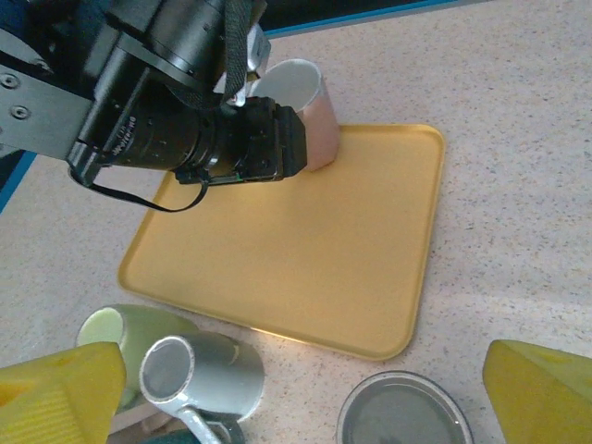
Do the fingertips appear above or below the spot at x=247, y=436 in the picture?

above

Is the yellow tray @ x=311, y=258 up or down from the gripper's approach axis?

down

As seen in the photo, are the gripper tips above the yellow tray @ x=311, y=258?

no

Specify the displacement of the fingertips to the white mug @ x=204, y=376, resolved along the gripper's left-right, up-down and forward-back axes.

left 75 millimetres; down 162 millimetres; forward 135 millimetres

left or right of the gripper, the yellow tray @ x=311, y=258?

right

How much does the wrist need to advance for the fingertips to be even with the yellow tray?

about 273 millimetres

